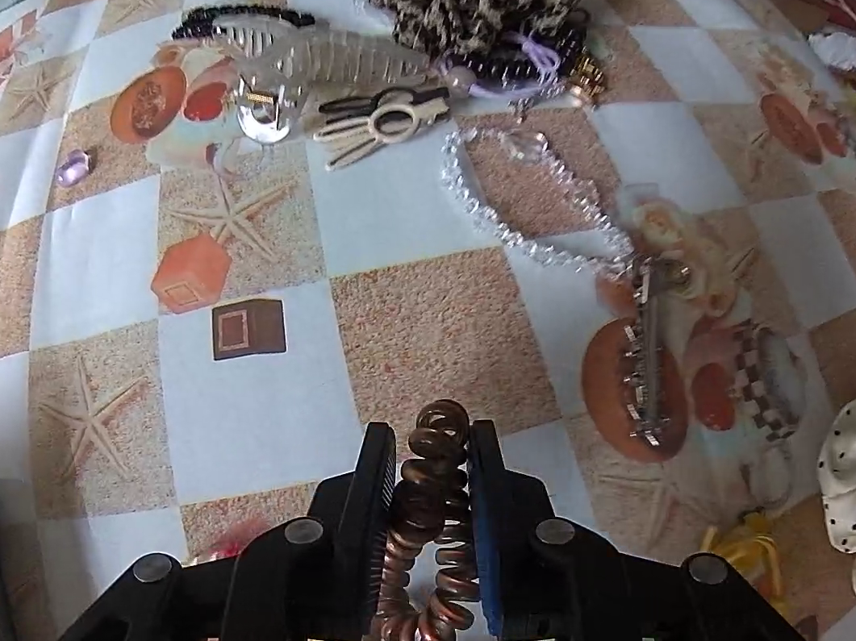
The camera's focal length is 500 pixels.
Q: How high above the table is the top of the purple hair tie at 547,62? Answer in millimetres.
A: 19 millimetres
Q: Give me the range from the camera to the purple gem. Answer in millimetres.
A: 182 millimetres
